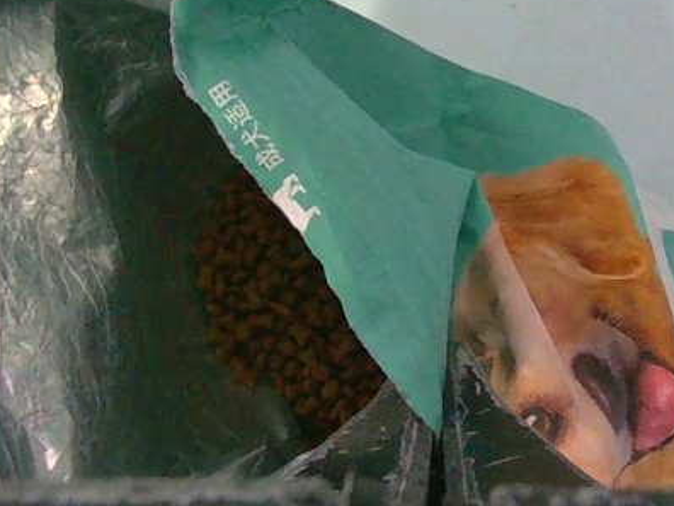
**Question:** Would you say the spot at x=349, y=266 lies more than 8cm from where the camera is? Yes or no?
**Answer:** Yes.

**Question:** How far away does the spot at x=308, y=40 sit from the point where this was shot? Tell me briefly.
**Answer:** It's 14.3cm away.

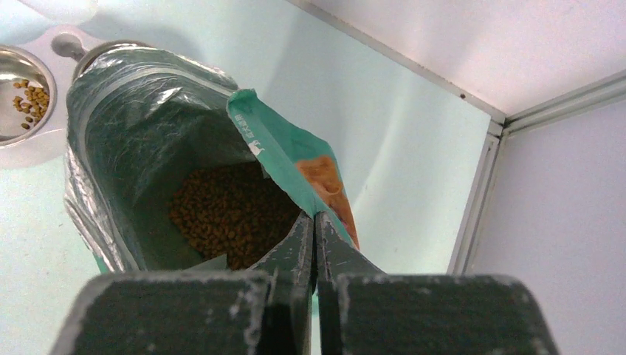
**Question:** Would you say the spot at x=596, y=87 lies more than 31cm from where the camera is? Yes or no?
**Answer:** Yes.

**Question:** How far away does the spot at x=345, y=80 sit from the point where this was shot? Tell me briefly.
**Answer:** It's 57.1cm away.

